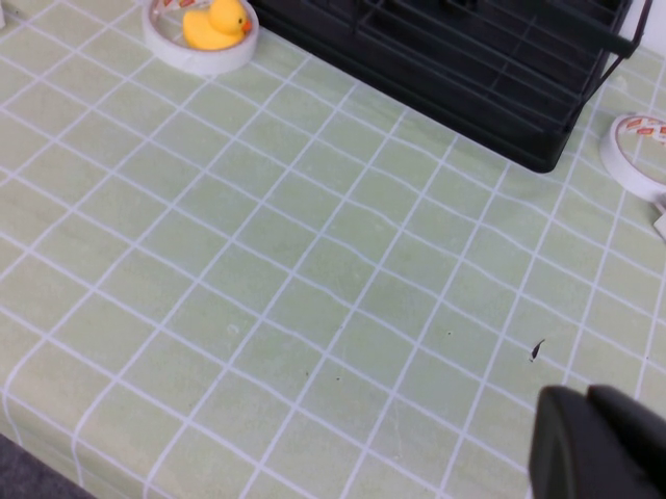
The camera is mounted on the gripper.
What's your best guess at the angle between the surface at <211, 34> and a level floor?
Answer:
About 33°
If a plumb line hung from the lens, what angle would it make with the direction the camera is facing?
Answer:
About 35°
